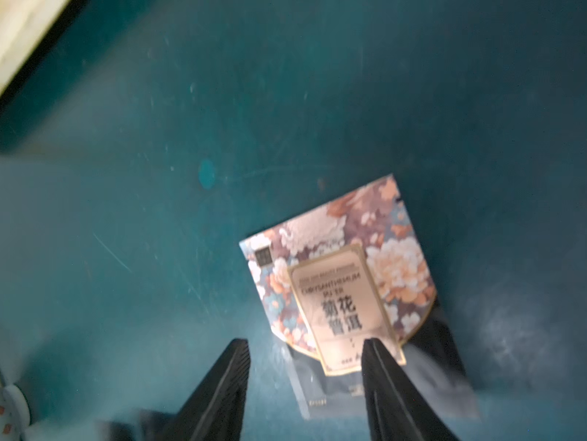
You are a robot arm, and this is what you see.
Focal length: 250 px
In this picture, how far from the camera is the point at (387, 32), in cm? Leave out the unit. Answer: 9
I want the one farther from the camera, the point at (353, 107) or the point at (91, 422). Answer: point at (91, 422)
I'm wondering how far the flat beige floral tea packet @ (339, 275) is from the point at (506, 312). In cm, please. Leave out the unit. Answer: 6
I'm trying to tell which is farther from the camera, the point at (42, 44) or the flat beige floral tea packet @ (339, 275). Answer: point at (42, 44)
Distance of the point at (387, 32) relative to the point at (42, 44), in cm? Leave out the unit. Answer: 25
